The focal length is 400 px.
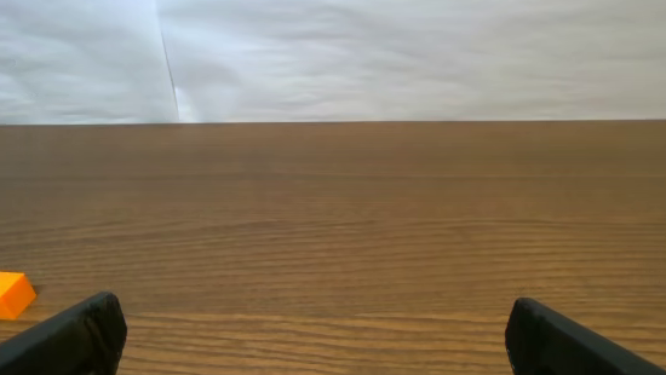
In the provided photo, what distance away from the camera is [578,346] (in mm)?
76

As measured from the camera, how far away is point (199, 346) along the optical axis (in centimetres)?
28.5

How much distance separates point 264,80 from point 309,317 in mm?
407

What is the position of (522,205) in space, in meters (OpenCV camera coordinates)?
(0.210, 0.020, 0.449)

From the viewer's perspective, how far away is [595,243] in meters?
0.392

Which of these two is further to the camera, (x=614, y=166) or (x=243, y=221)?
(x=614, y=166)

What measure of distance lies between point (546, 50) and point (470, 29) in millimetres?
119

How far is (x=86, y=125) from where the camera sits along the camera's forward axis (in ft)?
2.072

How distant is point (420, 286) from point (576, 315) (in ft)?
0.394

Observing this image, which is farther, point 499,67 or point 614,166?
point 499,67

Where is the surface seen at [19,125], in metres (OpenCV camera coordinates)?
(-0.520, -0.104, 0.631)

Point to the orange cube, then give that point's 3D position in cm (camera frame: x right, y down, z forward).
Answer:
[3,295], at (-25.6, 8.4, 29.1)

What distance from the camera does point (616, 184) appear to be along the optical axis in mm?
485

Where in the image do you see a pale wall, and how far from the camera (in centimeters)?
(414, 47), 58.4 centimeters

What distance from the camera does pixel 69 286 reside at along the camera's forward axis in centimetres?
33.4

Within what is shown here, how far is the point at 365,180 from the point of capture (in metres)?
0.491

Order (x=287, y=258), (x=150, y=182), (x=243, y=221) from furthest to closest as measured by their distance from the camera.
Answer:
(x=150, y=182) > (x=243, y=221) > (x=287, y=258)

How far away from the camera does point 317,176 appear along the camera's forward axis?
0.499 meters

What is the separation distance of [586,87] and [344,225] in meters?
0.470
